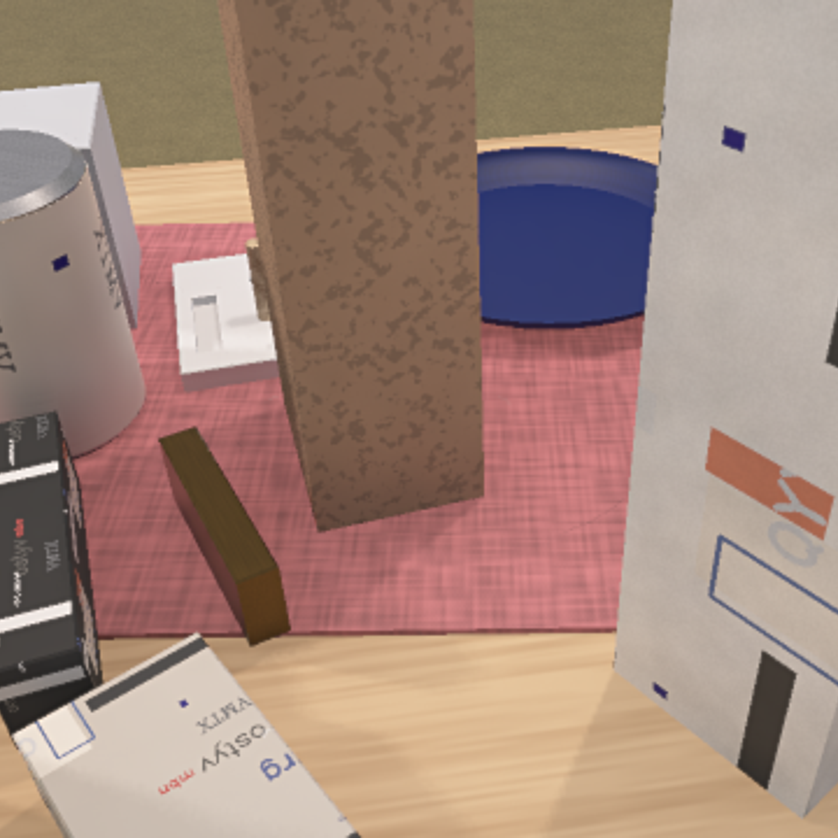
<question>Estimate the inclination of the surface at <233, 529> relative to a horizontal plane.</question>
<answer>Approximately 0°</answer>
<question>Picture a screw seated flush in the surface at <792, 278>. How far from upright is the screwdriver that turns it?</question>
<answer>Approximately 90°</answer>
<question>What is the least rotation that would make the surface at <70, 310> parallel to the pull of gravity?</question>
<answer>Approximately 0°</answer>
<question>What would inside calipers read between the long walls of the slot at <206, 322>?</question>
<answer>Approximately 0.4 in</answer>
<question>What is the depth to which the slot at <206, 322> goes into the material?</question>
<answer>Approximately 0.2 in</answer>
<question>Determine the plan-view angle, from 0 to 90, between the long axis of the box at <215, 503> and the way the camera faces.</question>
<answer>Approximately 25°</answer>
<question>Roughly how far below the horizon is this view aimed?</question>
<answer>Approximately 38°</answer>
